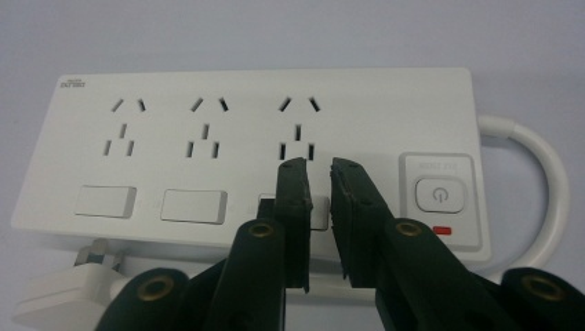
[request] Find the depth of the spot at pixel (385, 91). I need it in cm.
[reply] Depth: 13.6 centimeters.
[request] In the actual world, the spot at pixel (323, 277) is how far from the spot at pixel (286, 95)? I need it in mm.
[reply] I'd say 84 millimeters.
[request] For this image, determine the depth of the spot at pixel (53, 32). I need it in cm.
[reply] Close to 21.3 centimeters.
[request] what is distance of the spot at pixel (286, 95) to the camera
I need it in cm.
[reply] The depth is 14.2 centimeters.
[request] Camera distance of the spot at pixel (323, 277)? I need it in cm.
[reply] Maybe 12.7 centimeters.
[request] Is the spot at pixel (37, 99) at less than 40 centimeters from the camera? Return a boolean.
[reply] true
